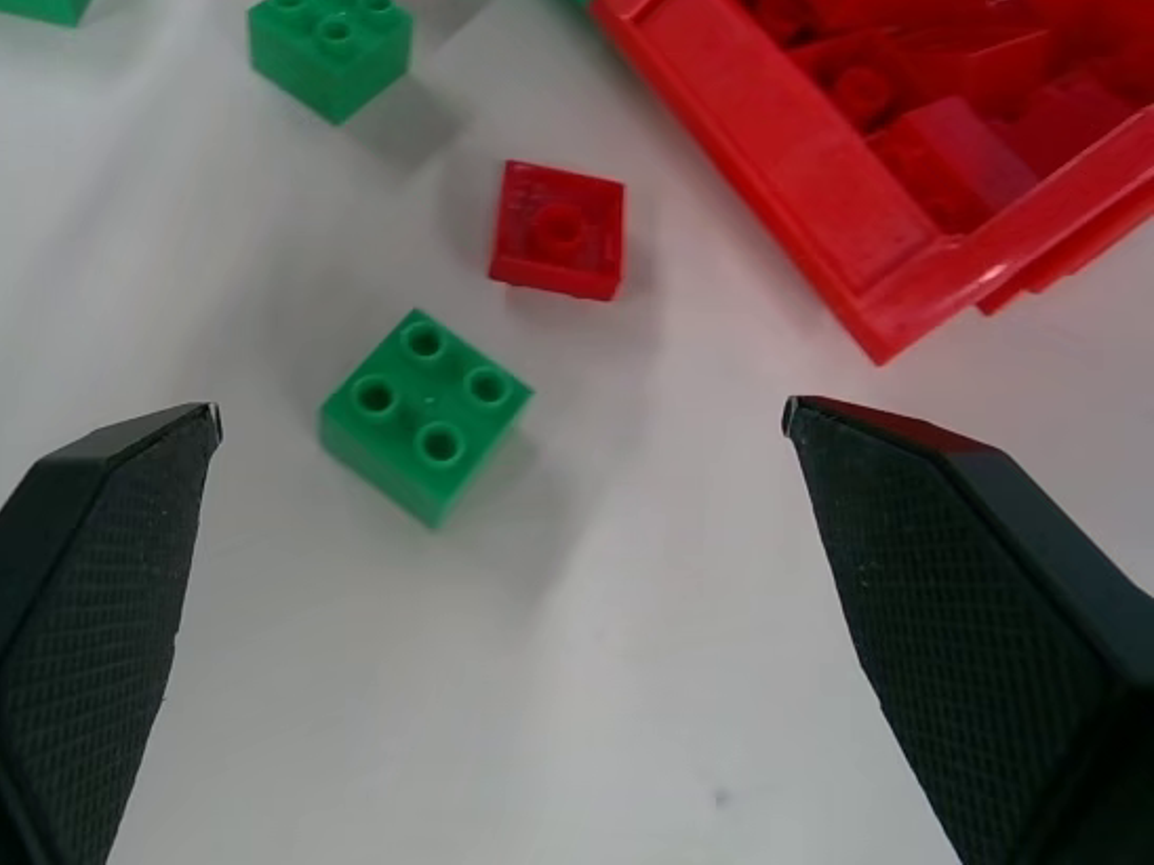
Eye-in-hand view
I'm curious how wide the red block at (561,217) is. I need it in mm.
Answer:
32
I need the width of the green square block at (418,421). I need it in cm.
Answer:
3.3
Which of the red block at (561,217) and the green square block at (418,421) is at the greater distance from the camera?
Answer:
red block
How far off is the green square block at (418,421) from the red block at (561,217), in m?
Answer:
0.073
